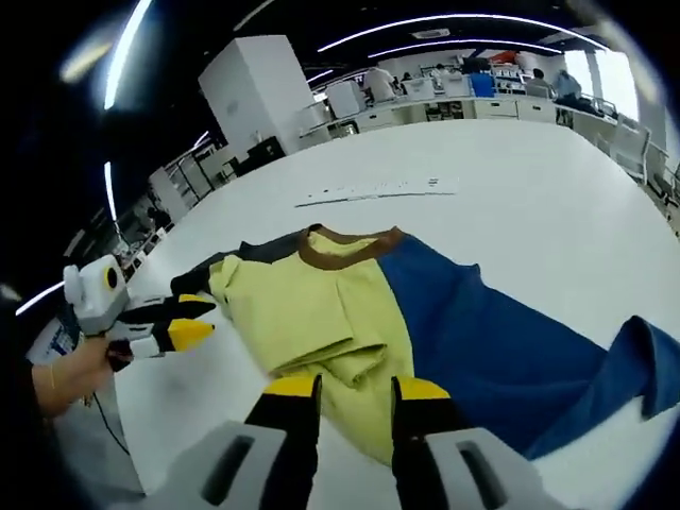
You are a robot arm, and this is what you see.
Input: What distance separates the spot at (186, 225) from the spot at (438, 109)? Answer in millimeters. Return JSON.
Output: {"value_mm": 4624}
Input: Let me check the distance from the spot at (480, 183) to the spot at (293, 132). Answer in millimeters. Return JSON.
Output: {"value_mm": 2763}
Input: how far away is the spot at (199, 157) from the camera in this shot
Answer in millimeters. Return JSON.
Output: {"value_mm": 4930}
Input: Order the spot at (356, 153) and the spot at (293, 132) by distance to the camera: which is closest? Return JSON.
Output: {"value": "spot at (356, 153)"}
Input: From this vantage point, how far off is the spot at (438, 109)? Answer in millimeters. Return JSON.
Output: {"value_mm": 3357}
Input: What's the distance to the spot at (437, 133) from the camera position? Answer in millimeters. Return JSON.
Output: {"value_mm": 498}
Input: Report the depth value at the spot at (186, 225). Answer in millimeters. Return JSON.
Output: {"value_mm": 922}
